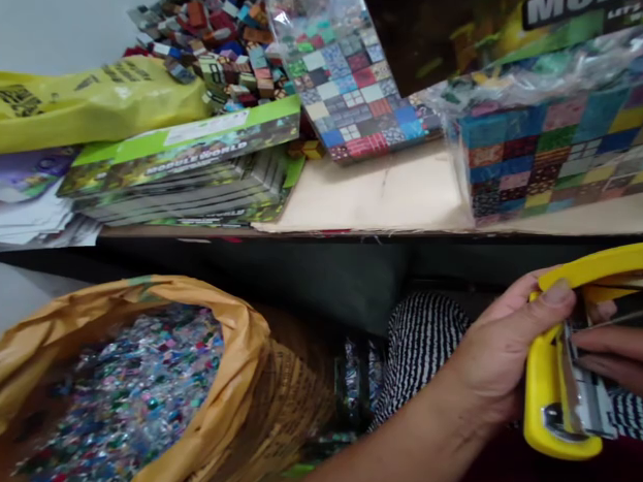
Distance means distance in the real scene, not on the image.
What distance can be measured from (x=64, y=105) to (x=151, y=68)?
0.463ft

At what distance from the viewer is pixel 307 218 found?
0.36 meters

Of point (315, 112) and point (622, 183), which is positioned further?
point (315, 112)

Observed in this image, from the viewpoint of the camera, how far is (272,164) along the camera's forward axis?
1.344 ft

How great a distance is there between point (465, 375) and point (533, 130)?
0.19 meters

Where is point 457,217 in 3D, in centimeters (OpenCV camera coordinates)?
(12.4, -2.8, 28.4)

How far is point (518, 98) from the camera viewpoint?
14.2cm

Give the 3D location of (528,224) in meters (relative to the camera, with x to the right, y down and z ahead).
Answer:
(0.177, -0.019, 0.255)

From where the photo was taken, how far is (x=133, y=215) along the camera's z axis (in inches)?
18.65

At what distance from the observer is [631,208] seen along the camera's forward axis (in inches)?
8.89

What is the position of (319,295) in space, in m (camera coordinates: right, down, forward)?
(-0.001, 0.173, 0.799)

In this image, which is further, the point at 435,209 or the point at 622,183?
the point at 435,209

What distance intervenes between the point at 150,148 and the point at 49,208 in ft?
0.59

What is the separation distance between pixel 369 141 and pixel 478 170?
0.548ft

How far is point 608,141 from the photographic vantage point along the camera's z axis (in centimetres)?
17.2

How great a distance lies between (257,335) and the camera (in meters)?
0.46

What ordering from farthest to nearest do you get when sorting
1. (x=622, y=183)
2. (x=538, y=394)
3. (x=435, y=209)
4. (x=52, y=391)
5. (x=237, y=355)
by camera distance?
1. (x=52, y=391)
2. (x=237, y=355)
3. (x=435, y=209)
4. (x=622, y=183)
5. (x=538, y=394)

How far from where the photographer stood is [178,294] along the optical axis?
0.51 m

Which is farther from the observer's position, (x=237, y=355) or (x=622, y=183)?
(x=237, y=355)

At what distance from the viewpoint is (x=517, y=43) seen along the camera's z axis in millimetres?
133

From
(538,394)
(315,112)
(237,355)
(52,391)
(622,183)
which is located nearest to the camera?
(538,394)

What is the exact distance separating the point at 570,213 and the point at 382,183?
18.3 cm

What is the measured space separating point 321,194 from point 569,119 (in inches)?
9.92
